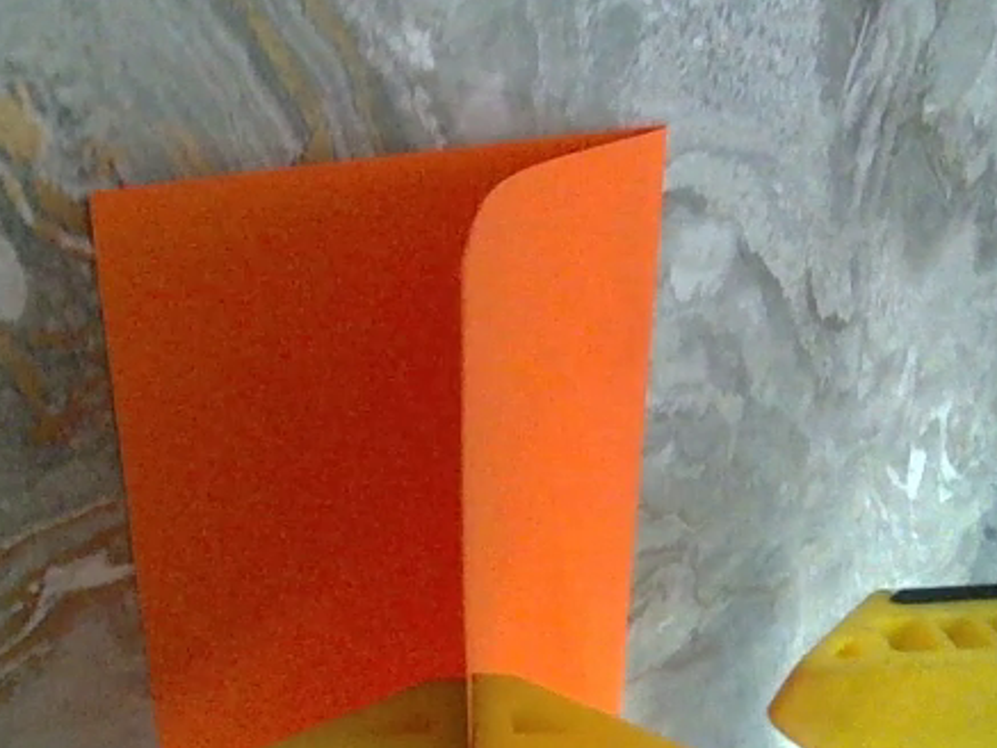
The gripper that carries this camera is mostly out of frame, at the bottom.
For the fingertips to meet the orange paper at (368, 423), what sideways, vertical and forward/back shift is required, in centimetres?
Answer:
Left by 1.0 centimetres, up by 3.2 centimetres, forward by 0.7 centimetres
